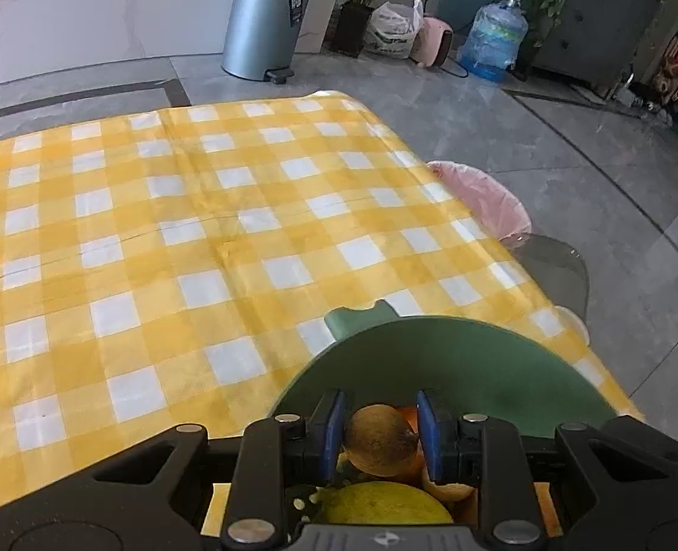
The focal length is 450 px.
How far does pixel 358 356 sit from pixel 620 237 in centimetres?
156.8

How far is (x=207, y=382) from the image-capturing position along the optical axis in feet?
0.798

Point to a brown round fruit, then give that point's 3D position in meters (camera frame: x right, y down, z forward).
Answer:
(381,439), at (0.012, 0.049, 0.128)

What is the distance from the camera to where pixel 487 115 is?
1758 mm

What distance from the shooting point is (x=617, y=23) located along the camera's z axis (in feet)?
7.350

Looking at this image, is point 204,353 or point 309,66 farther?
point 309,66

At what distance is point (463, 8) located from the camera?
208.6 centimetres

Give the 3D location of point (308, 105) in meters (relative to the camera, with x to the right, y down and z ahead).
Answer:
(-0.038, -0.193, 0.489)

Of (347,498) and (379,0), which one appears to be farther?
(379,0)

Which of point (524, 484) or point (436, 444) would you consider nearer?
point (524, 484)

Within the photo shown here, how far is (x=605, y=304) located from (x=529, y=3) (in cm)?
181.4

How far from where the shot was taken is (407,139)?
140.1 cm

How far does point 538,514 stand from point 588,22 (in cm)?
299.3

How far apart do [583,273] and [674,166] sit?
2635 mm

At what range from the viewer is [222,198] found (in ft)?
1.149

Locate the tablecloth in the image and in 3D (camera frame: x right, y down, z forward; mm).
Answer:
(142, 227), at (-144, -35, 307)

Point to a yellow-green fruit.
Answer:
(384,503)

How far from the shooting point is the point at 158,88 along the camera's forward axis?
4.092 ft

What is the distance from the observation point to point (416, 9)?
1748 millimetres

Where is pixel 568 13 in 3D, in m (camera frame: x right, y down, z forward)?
(1.260, -1.521, 2.017)

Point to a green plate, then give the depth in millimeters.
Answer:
(463,361), 224 millimeters
